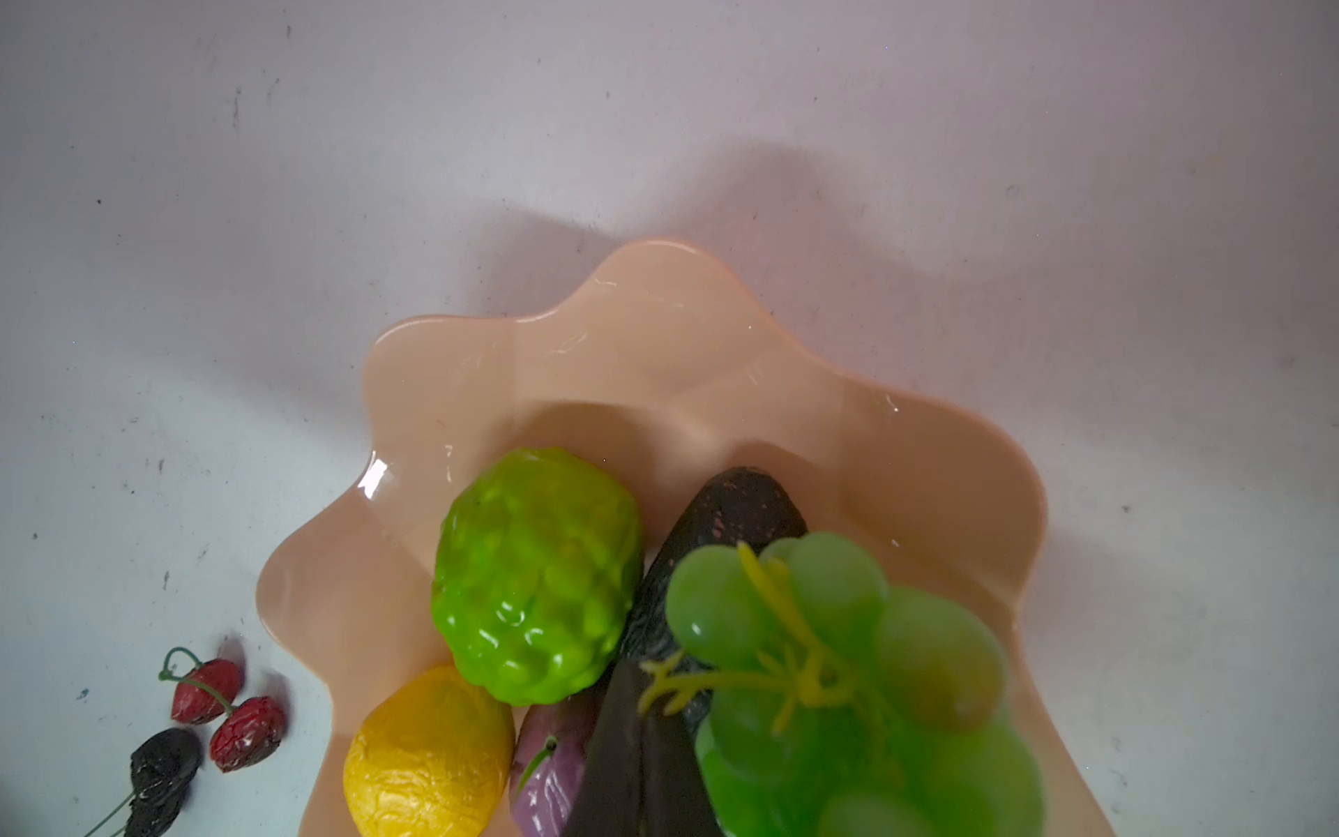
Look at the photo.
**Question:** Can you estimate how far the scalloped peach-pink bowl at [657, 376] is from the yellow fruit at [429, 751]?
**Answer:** Around 13.3 centimetres.

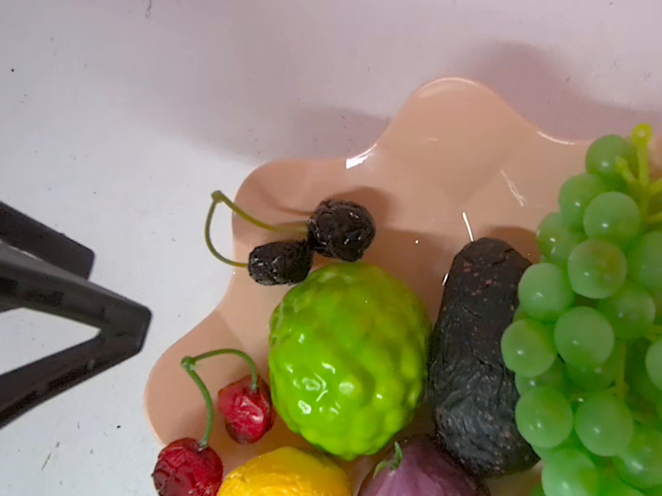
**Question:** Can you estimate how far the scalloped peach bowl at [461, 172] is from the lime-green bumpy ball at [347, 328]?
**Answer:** Around 9.0 centimetres.

